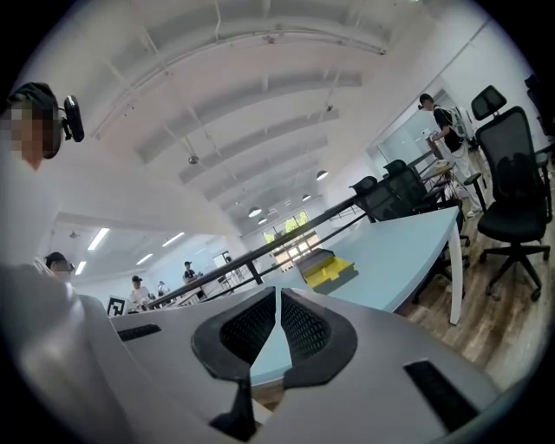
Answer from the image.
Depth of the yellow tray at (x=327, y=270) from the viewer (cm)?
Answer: roughly 61.2 cm
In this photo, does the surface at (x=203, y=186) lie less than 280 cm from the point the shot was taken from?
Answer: no
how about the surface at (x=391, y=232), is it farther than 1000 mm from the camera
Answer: no
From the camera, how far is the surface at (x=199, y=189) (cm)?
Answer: roughly 381.8 cm
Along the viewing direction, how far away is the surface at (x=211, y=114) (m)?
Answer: roughly 1.947 m
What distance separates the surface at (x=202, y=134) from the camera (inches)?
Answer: roughly 91.9 in
